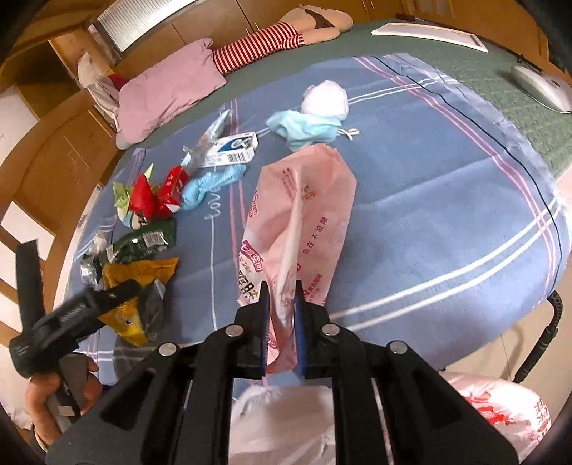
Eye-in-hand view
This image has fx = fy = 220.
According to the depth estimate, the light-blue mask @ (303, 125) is 233 millimetres from the camera.
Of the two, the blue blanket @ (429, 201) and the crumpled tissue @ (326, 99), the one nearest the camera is the blue blanket.
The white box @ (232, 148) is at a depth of 312 millimetres.
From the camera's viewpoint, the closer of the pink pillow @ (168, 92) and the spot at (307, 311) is the spot at (307, 311).
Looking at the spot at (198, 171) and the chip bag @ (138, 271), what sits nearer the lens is the chip bag @ (138, 271).
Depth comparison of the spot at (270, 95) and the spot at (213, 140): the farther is the spot at (270, 95).
